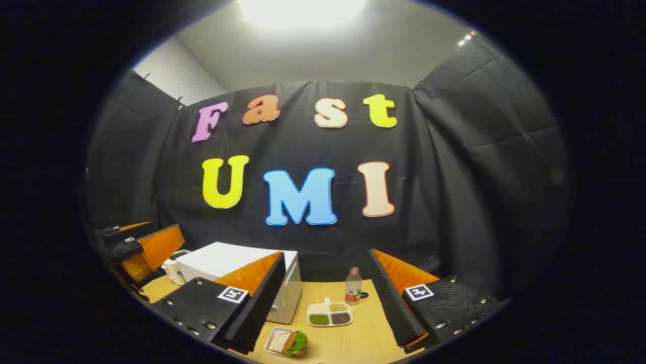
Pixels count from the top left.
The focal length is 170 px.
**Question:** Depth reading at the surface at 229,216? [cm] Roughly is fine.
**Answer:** Approximately 72 cm

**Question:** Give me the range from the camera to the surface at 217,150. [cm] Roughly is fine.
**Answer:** Approximately 75 cm

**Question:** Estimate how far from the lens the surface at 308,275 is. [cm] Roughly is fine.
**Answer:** Approximately 68 cm

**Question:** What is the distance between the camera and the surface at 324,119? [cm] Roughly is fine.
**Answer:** Approximately 78 cm

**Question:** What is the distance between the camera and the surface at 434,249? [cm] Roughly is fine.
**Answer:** Approximately 63 cm

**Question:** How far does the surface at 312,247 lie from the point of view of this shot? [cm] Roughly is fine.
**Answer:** Approximately 71 cm

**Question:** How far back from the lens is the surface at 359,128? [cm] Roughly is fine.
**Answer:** Approximately 77 cm

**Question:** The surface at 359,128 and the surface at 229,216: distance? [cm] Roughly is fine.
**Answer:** Approximately 85 cm

